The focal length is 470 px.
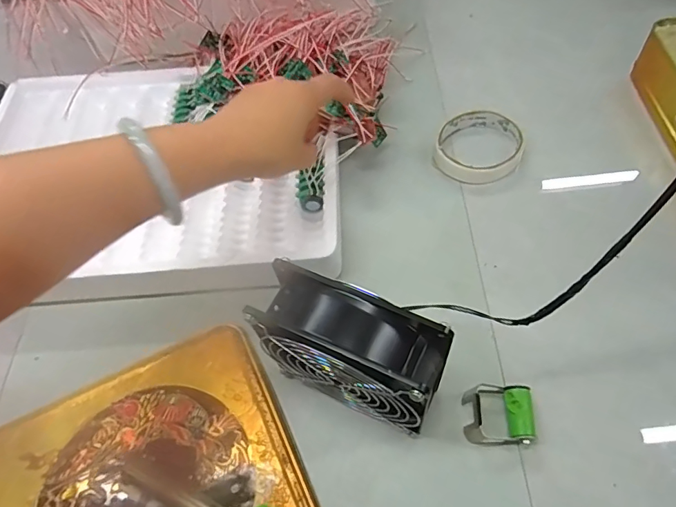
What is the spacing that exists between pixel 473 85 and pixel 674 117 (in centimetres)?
20.4

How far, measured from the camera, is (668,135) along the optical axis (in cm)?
43.7

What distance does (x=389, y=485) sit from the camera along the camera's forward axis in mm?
322

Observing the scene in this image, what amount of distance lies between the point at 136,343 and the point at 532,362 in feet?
1.087

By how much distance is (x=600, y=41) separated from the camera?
0.532m

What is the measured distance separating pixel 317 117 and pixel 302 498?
28.9 cm

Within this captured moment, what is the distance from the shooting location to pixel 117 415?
1.176 ft

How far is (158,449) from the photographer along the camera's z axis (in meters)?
0.343

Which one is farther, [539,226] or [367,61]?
[367,61]

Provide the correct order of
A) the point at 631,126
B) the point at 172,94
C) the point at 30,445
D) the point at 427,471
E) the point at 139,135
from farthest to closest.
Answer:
the point at 172,94 → the point at 631,126 → the point at 30,445 → the point at 427,471 → the point at 139,135

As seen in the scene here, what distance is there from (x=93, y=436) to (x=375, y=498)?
8.19 inches

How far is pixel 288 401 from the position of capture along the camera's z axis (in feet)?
1.159

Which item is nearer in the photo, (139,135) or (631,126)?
(139,135)

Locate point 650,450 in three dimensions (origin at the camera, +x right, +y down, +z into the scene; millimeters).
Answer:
(217, 137, 310)

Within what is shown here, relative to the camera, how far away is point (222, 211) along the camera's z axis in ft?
1.394

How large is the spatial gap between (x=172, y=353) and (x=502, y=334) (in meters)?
0.265

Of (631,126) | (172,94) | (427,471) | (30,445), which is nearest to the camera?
(427,471)

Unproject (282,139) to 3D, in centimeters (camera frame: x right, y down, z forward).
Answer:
(-3.8, -7.9, 32.8)

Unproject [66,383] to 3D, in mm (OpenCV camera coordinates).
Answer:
(-222, 106, 401)

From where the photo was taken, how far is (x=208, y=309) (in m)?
0.433

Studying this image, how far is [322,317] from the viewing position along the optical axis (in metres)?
0.290

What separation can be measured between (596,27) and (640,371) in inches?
16.72
